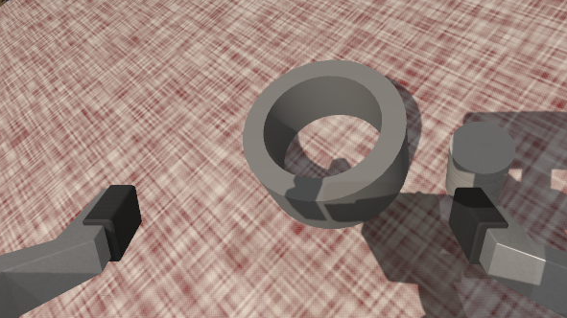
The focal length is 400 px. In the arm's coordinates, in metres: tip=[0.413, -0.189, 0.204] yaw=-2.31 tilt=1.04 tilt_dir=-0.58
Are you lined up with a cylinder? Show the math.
Cylinder: pixel (479, 158)
Going straight down, the gripper lands at: (360, 297)
Error right in the picture ≈ 0.073 m
Error up in the picture ≈ 0.056 m
Picture right, in the arm's axes = (cos(yaw), sin(yaw)) = (cos(-2.31), sin(-2.31)) = (-0.674, -0.739)
Picture up, in the arm's axes = (-sin(yaw), cos(yaw)) = (0.739, -0.674)
Move = error right * picture right + error up * picture up = 0.073 * (-0.674, -0.739) + 0.056 * (0.739, -0.674) = (-0.008, -0.092) m
Goal = tip + move = (0.413, -0.189) + (-0.008, -0.092) = (0.405, -0.281) m
Distance to move = sqrt((-0.008)^2 + (-0.092)^2) = 0.092 m
Lined up (within 0.02 m)? 0.092 >= 0.02, so no
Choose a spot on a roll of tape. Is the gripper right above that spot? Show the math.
Roll of tape: pixel (315, 102)
Going straight down, the gripper lands at: (360, 297)
Error right in the picture ≈ -0.019 m
Error up in the picture ≈ 0.131 m
Picture right, in the arm's axes = (cos(yaw), sin(yaw)) = (cos(-2.31), sin(-2.31)) = (-0.674, -0.739)
Picture up, in the arm's axes = (-sin(yaw), cos(yaw)) = (0.739, -0.674)
Move = error right * picture right + error up * picture up = -0.019 * (-0.674, -0.739) + 0.131 * (0.739, -0.674) = (0.110, -0.074) m
Goal = tip + move = (0.413, -0.189) + (0.110, -0.074) = (0.523, -0.263) m
Distance to move = sqrt(0.110^2 + (-0.074)^2) = 0.133 m
Lined up (within 0.02 m)? 0.133 >= 0.02, so no
